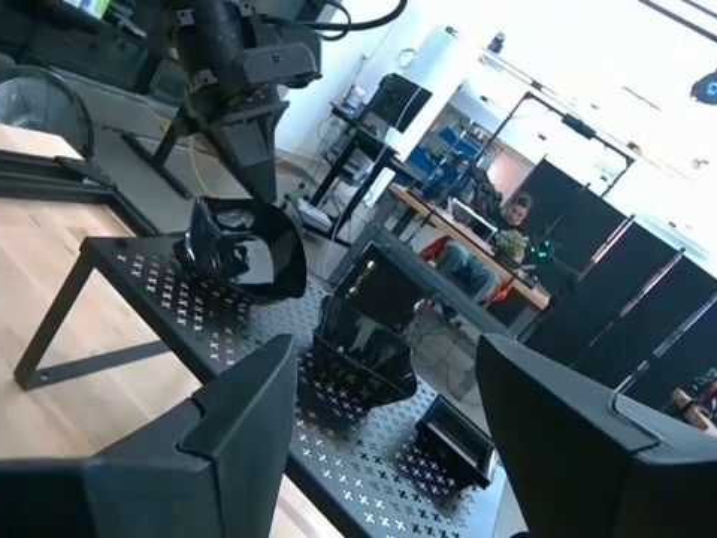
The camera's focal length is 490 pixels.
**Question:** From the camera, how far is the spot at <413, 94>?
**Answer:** The spot at <413, 94> sits about 344.2cm away.

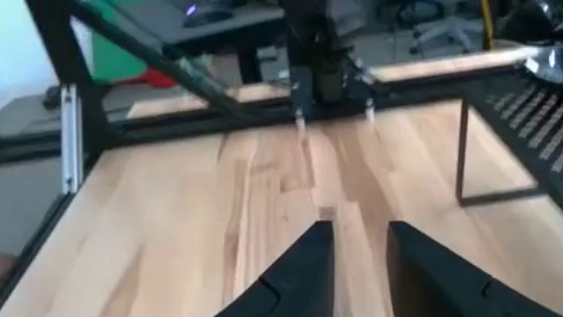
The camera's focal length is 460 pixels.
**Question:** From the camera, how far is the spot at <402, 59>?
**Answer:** The spot at <402, 59> sits about 313.1cm away.

